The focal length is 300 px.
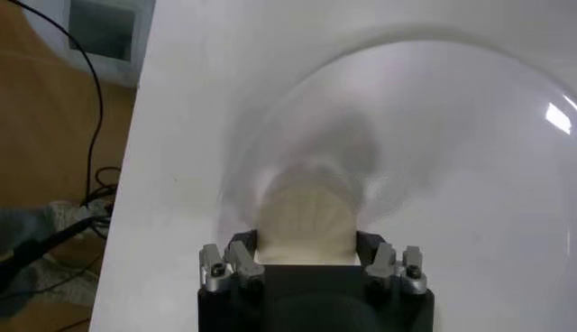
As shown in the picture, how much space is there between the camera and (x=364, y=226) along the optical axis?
0.805 feet

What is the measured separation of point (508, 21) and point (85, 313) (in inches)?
55.84

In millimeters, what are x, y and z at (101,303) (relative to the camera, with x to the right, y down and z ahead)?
(-168, 120, 258)

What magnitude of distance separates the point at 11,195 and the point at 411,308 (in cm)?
134.1

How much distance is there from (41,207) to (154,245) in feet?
3.177

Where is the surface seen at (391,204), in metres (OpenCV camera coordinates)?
(0.082, 0.031, 0.243)

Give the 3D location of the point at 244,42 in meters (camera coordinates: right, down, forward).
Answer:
(-0.039, -0.103, 0.243)

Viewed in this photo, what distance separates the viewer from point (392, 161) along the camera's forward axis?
0.240 m

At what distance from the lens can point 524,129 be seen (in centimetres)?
22.6

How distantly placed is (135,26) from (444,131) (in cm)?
79.3

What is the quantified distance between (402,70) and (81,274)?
1228 mm

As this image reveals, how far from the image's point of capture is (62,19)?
744 millimetres

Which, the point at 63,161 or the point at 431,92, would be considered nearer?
the point at 431,92

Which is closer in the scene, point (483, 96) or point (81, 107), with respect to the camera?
point (483, 96)

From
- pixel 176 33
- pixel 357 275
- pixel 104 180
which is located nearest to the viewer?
pixel 357 275

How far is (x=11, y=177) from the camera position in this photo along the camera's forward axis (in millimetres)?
1003

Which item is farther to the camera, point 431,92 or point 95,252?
point 95,252

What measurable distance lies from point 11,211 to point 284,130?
3.315 ft

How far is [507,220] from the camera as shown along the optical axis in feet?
0.791

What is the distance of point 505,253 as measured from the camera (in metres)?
0.243

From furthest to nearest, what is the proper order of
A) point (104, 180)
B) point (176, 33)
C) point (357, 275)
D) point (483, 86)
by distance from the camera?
point (104, 180)
point (176, 33)
point (483, 86)
point (357, 275)

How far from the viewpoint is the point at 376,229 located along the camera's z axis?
0.805 feet

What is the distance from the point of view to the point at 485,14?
0.237 meters
